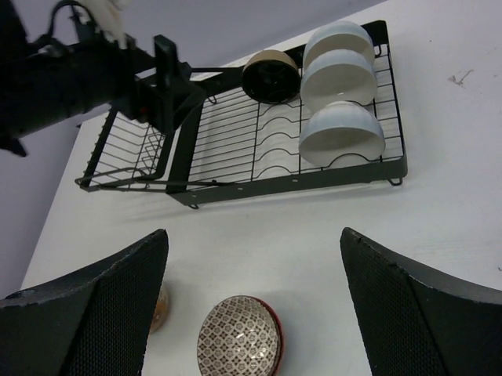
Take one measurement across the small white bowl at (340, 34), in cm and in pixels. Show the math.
Real size: about 10.3 cm
Opposite edges: (306, 45), (372, 41)
Apparent size = sqrt((372 - 306)^2 + (45 - 41)^2) = 66 px
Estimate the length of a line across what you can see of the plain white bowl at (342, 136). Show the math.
Real size: about 10.7 cm
Opposite edges: (300, 134), (383, 134)
Apparent size = 383 - 300 = 83 px
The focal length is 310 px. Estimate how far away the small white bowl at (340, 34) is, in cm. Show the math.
Depth = focal length * real size / apparent size = 310 * 10.3 / 66 = 48.4 cm
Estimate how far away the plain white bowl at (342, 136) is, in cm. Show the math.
Depth = focal length * real size / apparent size = 310 * 10.7 / 83 = 40.0 cm
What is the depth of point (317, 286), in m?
0.43
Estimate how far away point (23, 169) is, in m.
0.85
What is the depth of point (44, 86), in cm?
24.8
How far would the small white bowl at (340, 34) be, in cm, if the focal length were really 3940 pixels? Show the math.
Depth = focal length * real size / apparent size = 3940 * 10.3 / 66 = 614.9 cm
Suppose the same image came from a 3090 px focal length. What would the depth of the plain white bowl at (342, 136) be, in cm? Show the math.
Depth = focal length * real size / apparent size = 3090 * 10.7 / 83 = 398.3 cm
